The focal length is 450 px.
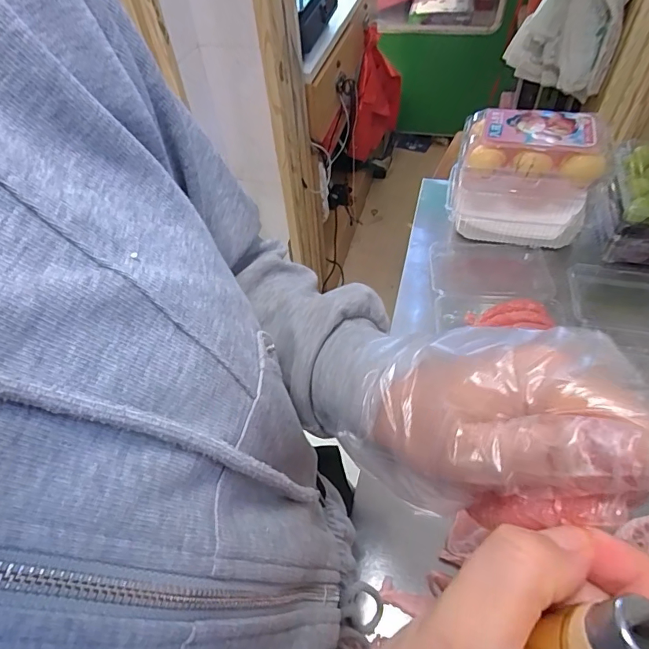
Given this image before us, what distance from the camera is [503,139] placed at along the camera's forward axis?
0.671 meters

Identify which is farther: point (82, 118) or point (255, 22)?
point (255, 22)

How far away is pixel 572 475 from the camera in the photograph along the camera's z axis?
0.442 ft

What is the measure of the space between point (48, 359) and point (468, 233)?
0.729m

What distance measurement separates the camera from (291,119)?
3.408 ft

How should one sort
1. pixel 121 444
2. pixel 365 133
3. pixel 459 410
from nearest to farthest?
1. pixel 121 444
2. pixel 459 410
3. pixel 365 133

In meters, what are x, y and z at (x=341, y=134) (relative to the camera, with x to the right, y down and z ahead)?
(0.057, -0.664, 1.622)

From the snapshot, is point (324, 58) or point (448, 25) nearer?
point (324, 58)

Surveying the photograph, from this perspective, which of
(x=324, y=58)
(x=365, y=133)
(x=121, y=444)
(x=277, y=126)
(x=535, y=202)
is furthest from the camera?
(x=365, y=133)

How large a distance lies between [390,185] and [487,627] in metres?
2.111

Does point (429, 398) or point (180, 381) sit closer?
point (180, 381)

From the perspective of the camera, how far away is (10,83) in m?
0.133

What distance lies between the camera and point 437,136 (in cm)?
228.5

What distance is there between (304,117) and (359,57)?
0.608m

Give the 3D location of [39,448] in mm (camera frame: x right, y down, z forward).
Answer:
(-76, 33, 117)

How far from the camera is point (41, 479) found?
115 mm

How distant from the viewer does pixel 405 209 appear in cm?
200.5

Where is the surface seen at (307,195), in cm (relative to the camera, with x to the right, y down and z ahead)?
(-4.6, -34.2, 122.9)

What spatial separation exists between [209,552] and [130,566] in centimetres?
2.7

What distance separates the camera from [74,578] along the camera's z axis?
0.113 meters

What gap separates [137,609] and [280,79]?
3.312 ft

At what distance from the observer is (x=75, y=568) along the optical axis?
4.49 inches

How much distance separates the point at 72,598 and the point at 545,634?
0.126 metres
